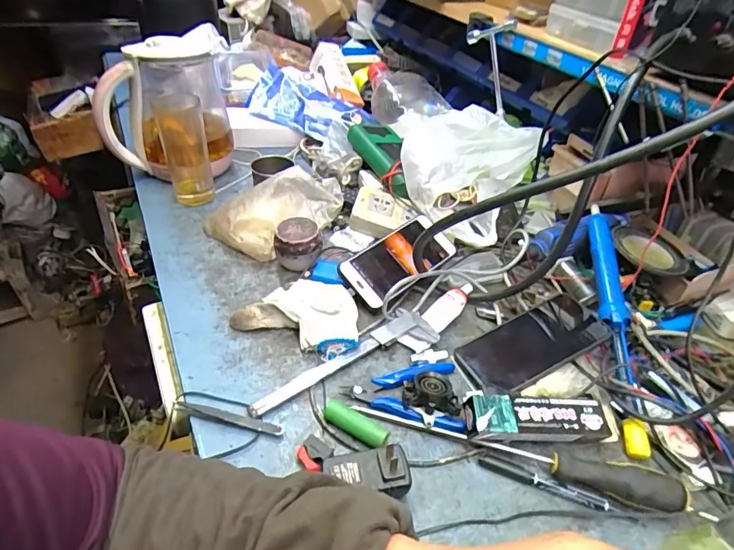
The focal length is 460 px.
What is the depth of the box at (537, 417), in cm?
44.3
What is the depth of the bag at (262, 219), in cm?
66.6
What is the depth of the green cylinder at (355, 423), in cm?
43.1
